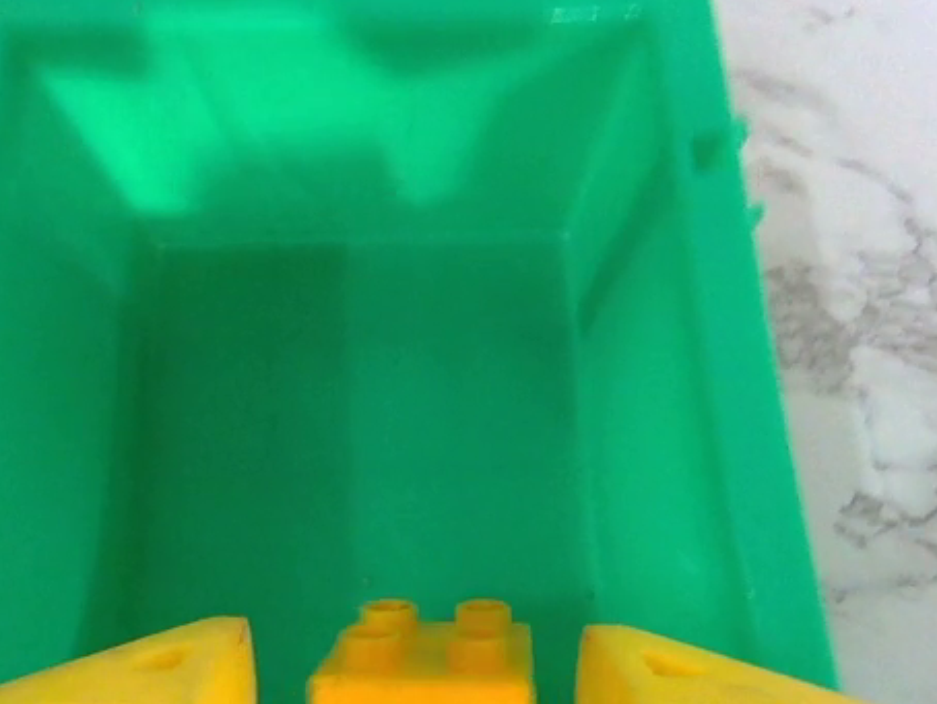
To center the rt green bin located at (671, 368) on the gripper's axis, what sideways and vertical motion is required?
Right 4 cm / up 2 cm

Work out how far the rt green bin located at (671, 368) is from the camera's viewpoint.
About 12 cm

